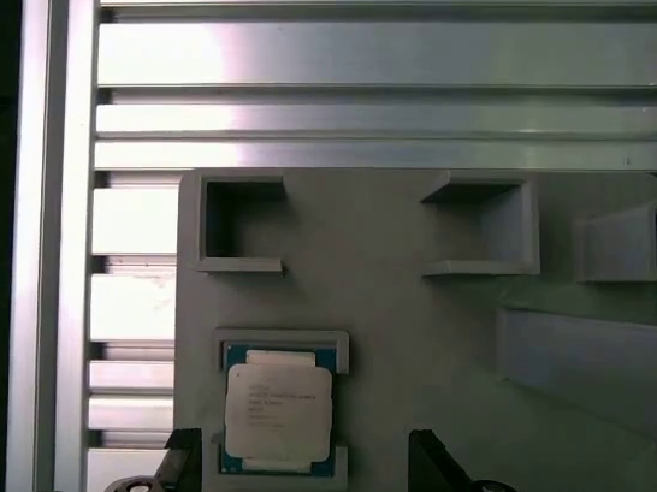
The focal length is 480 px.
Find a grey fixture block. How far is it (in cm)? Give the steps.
Location: (619, 244)
Edge pixels: (619, 212), (619, 280)
Size in the image = 280 − 212 = 68 px
True size ≈ 2.7 cm
Depth = focal length × true size / size in the image = 480 × 2.7 / 68 = 19.1 cm
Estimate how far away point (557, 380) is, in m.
0.165
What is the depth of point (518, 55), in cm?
22.1
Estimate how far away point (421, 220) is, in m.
0.212
